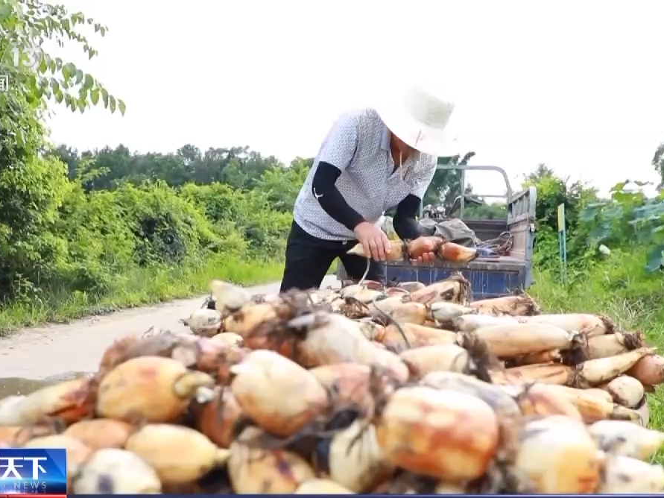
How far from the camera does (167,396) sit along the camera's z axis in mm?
744

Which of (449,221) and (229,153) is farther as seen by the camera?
(449,221)

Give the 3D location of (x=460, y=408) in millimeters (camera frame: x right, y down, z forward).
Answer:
(123, 153, 664)

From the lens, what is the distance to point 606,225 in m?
8.03

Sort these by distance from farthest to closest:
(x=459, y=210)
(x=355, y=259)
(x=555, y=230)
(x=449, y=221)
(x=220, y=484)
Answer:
1. (x=555, y=230)
2. (x=459, y=210)
3. (x=449, y=221)
4. (x=355, y=259)
5. (x=220, y=484)

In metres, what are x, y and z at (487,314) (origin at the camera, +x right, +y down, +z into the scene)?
(0.28, 0.12, 1.25)

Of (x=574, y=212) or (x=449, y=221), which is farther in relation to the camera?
(x=574, y=212)

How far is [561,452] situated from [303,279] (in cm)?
174

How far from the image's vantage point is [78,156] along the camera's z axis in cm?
151

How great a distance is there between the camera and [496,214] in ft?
20.9

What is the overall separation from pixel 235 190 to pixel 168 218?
50cm

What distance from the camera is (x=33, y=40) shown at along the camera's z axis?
176 centimetres

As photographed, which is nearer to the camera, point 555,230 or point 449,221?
point 449,221

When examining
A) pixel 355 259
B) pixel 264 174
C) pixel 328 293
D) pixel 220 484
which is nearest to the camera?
pixel 220 484

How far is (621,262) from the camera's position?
6453 millimetres

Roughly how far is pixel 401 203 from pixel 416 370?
1588 mm

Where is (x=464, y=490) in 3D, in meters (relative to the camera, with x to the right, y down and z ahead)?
(0.13, 0.23, 0.66)

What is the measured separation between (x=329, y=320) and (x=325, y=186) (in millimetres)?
1263

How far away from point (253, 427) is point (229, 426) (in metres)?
0.03

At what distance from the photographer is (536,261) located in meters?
8.30

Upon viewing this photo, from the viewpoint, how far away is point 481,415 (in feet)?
2.19

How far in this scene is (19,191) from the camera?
126 inches

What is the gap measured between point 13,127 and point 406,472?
9.77 ft
